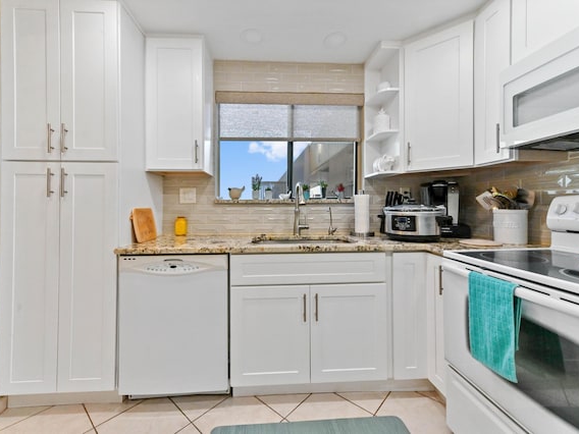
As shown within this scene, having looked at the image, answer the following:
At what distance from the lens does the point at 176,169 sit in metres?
2.03

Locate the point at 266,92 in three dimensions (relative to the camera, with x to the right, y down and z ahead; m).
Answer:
(-0.19, -1.03, 2.43)

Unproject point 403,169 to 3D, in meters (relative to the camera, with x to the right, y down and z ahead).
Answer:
(0.81, -0.34, 2.12)

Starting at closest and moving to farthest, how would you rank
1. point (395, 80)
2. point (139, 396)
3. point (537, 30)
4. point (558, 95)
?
point (558, 95) < point (537, 30) < point (139, 396) < point (395, 80)

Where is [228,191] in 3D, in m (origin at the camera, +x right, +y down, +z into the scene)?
(-0.51, -0.22, 2.45)

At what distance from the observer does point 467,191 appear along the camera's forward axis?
2.33m

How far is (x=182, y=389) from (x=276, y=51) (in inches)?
95.0

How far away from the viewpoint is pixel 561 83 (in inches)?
47.2

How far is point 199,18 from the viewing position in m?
1.87

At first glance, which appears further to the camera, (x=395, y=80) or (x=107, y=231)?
(x=395, y=80)

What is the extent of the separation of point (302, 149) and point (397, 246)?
3.99 feet

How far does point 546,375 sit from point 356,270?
93cm

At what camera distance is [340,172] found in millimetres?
2621

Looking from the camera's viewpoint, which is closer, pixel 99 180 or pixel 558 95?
pixel 558 95

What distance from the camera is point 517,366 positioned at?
3.54ft

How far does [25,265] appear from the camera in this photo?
1575 millimetres

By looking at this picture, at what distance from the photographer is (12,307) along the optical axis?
61.6 inches

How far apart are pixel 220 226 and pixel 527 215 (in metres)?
2.06

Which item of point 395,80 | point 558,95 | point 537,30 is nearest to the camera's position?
point 558,95

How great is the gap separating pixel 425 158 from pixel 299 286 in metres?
1.23

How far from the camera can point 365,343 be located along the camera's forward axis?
1.79 m

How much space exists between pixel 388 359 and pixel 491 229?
3.73 ft
